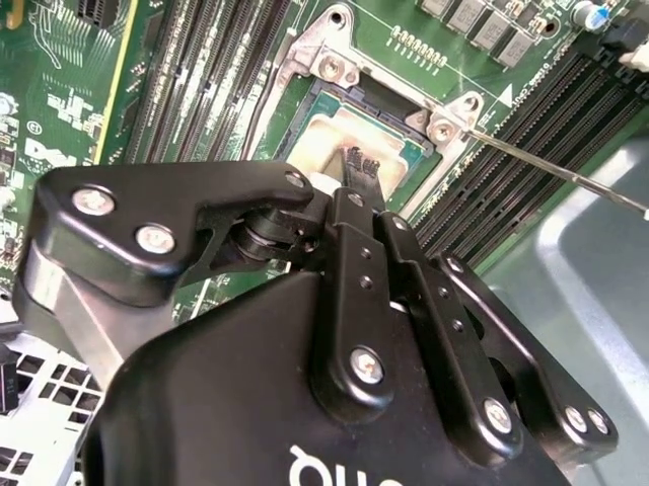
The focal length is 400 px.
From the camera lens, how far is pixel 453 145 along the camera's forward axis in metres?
0.156

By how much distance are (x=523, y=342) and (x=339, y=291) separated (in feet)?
0.192

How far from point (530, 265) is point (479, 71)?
88 millimetres

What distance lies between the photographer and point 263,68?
13.9 centimetres

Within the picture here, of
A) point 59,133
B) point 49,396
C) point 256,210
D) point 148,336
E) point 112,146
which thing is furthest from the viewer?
point 49,396

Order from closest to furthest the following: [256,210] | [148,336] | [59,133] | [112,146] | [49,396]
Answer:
[148,336] < [256,210] < [112,146] < [59,133] < [49,396]

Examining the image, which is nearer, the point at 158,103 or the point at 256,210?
the point at 256,210

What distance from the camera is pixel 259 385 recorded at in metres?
0.063

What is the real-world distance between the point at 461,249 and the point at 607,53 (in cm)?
9.3

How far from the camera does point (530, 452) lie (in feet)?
0.257

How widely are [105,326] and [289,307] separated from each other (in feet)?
0.108

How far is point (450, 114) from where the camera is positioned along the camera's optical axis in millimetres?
147

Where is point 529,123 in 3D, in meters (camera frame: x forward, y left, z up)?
(0.150, -0.078, 0.045)

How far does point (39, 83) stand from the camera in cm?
14.3

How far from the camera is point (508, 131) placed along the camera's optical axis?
0.497 feet

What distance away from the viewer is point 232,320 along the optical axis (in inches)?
2.78

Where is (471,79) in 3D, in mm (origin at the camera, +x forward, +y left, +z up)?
(142, -53, 58)

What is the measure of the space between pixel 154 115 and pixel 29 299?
91 mm

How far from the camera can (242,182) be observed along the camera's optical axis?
103 millimetres

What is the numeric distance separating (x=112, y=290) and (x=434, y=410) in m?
0.063

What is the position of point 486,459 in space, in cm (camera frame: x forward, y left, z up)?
(6.9, -2.8, -3.8)

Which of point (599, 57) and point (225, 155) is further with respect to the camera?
point (225, 155)

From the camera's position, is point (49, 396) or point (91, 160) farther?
point (49, 396)
